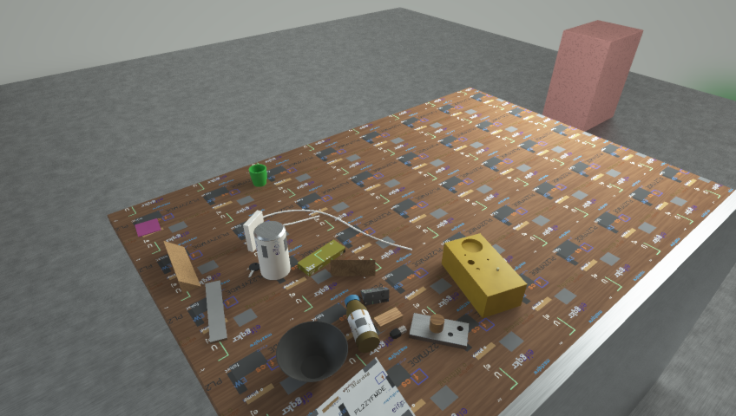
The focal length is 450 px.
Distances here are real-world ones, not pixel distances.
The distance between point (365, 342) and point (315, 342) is 9 cm.
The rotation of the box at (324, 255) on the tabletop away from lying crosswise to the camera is 46 degrees.
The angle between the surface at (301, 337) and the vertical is 36 degrees.
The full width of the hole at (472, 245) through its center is 5 cm.
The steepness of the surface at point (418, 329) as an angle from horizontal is 0 degrees.
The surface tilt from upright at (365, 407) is 60 degrees.
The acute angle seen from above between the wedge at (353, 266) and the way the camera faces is 89 degrees.
